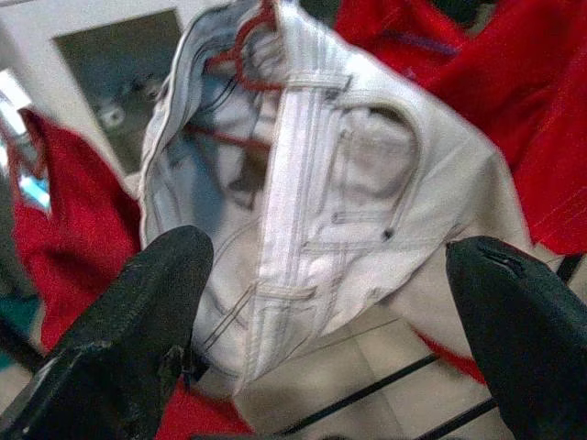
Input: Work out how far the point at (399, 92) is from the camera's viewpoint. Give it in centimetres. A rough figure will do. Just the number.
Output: 27
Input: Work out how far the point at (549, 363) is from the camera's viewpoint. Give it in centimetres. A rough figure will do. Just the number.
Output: 7
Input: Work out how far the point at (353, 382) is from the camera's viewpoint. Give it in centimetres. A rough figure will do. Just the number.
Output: 88
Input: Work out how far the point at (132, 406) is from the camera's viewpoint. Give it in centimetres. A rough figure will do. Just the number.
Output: 6
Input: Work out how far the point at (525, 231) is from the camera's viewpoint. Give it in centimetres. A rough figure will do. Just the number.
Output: 34
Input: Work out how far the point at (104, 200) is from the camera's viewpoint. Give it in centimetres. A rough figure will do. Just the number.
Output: 33
